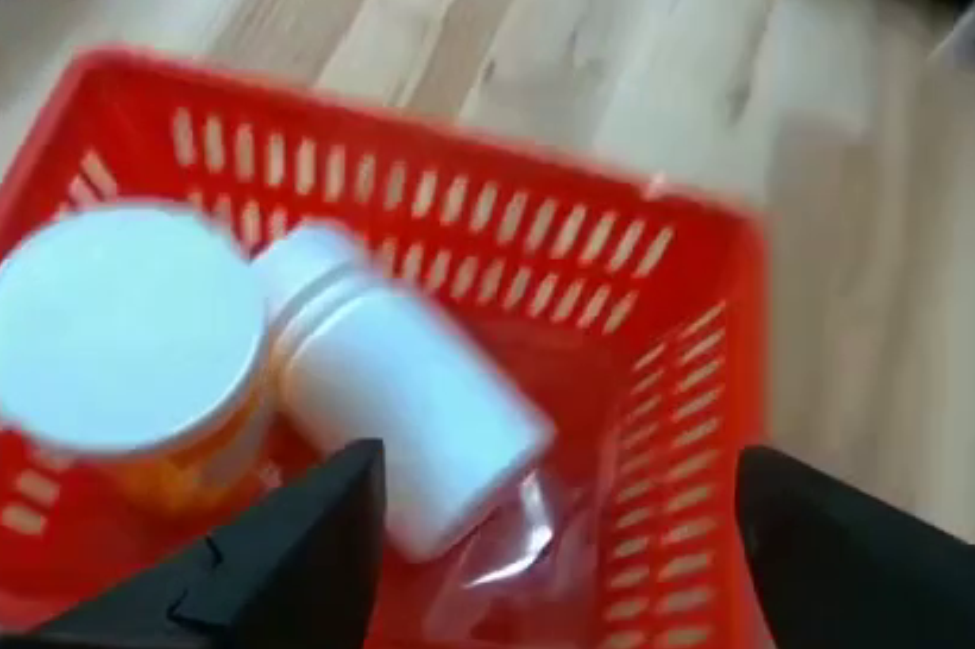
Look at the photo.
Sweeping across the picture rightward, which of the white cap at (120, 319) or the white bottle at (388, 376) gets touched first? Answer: The white cap
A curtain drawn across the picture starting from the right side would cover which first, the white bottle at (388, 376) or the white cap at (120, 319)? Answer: The white bottle
